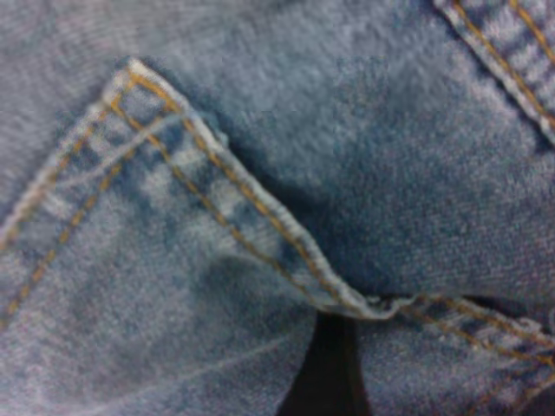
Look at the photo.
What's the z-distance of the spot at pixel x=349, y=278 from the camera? Around 10.9cm
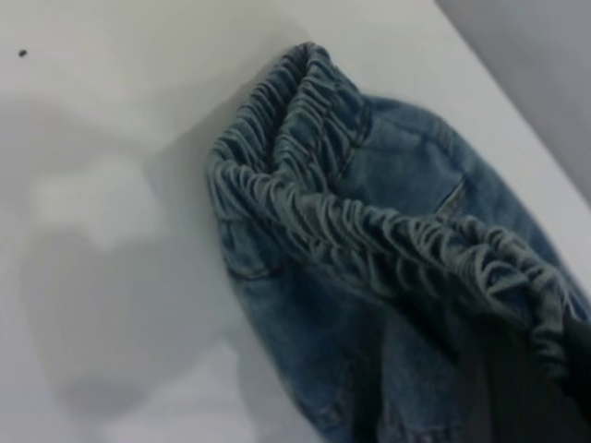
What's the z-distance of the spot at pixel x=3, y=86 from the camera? Around 19.5cm
